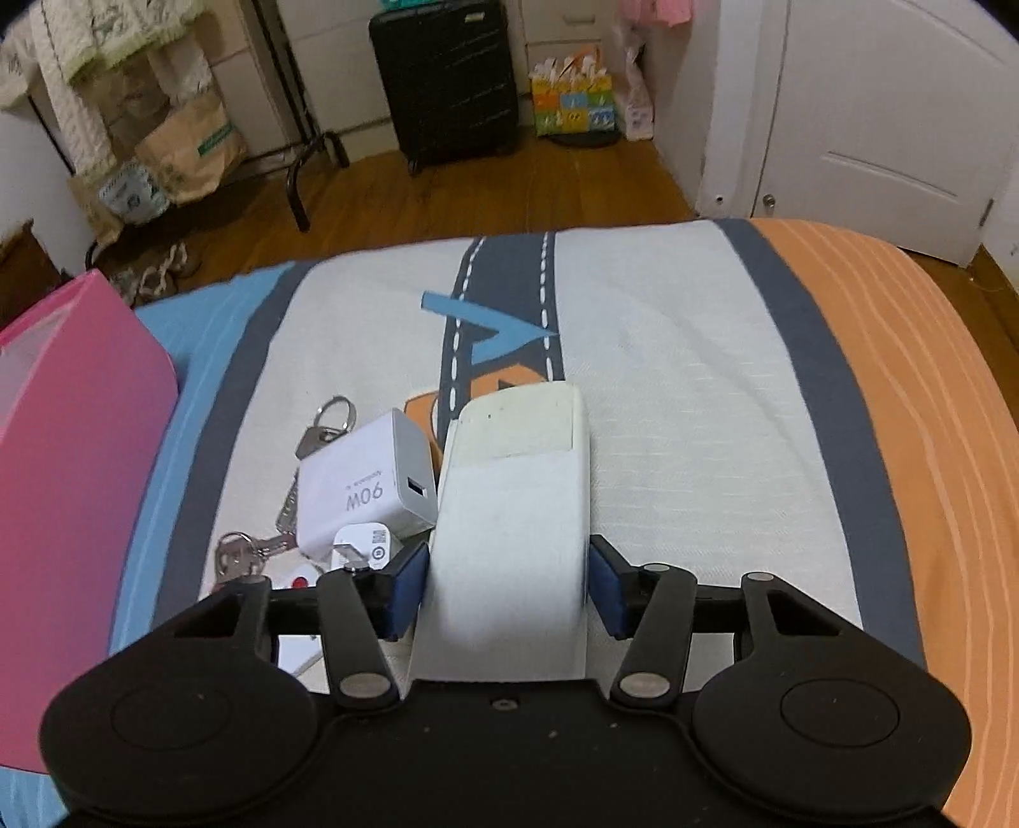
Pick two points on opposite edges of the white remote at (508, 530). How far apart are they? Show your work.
True size ≈ 4.7 cm
Opposite edges: (435, 529), (590, 533)
Size in the image = √((590 - 435)² + (533 - 529)²) = 155 px
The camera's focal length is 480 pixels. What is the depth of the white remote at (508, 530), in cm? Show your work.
Distance from the camera = focal length · true size / size in the image = 480 · 4.7 / 155 = 14.6 cm
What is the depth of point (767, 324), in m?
0.235
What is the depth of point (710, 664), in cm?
14.5
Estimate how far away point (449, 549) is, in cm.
13.8
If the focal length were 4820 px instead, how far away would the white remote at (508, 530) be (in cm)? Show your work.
Distance from the camera = focal length · true size / size in the image = 4820 · 4.7 / 155 = 146.2 cm
